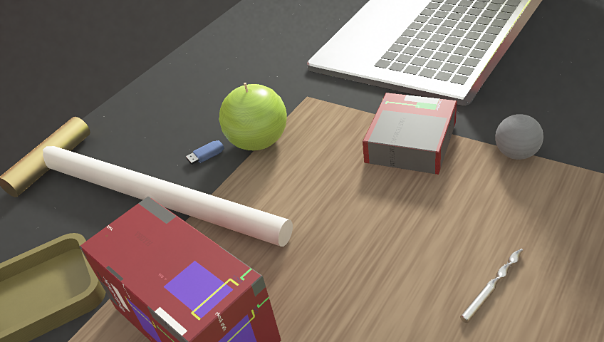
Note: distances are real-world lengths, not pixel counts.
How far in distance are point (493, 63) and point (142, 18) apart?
2.667m

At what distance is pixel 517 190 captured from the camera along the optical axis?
0.538m

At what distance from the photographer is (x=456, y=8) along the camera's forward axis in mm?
779

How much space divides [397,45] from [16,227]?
47.8 cm

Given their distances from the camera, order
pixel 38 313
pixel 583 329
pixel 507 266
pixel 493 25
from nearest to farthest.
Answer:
pixel 583 329, pixel 507 266, pixel 38 313, pixel 493 25

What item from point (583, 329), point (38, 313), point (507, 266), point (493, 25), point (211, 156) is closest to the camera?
point (583, 329)

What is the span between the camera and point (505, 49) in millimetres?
573

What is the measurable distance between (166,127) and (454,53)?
0.352m

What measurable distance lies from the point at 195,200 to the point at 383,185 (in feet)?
0.586

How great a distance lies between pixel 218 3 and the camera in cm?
297.6

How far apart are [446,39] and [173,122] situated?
347 millimetres

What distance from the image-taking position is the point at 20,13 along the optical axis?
322.3 centimetres

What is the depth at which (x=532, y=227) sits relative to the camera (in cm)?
50.4

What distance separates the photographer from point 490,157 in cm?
57.5

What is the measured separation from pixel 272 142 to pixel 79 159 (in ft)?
0.668

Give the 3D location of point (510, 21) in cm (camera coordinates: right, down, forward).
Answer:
(26.1, -18.7, 73.9)

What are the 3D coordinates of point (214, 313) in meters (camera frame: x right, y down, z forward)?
(-0.057, 0.092, 0.384)

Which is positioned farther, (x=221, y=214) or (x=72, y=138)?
(x=72, y=138)

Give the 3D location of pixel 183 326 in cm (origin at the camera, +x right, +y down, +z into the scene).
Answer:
(-7.6, 10.0, 37.9)

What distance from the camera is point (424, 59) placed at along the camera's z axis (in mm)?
700

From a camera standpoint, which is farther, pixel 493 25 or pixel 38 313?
pixel 493 25

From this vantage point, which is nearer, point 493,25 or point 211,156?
point 211,156

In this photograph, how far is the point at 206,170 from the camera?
623mm
